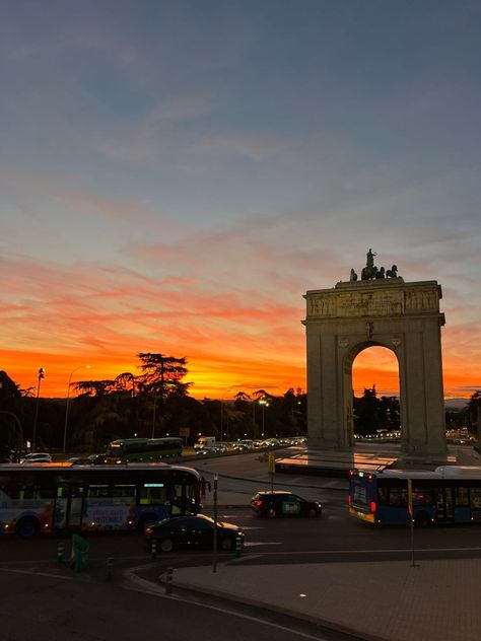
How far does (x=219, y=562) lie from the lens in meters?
18.1

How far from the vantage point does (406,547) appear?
20734 mm

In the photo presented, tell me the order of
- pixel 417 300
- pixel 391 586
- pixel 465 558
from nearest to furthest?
pixel 391 586
pixel 465 558
pixel 417 300

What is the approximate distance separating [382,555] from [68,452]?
213 feet

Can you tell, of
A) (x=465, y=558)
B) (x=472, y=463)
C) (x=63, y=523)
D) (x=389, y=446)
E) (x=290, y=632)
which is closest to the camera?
(x=290, y=632)

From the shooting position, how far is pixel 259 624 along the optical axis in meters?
12.2

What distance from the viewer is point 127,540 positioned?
21875 millimetres

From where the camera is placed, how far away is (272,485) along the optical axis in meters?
37.2

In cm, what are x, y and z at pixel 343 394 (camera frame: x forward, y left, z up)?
(6788, -1305, -932)

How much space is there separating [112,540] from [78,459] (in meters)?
34.0

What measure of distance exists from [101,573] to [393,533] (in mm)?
13124

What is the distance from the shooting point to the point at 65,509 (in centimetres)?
2247

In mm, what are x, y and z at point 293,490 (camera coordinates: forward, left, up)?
(38281, -3806, -12142)

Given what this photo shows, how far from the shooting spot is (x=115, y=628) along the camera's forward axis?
11641 mm

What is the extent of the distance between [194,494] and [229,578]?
8892 millimetres

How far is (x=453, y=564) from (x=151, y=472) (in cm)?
1246

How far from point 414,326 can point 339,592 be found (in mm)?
55001

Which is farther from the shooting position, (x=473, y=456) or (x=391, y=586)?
(x=473, y=456)

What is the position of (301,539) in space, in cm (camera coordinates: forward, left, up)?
(2202, -252, -898)

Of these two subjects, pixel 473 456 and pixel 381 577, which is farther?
pixel 473 456

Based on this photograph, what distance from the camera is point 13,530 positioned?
868 inches

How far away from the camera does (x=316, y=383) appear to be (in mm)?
69125

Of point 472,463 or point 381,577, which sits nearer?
point 381,577
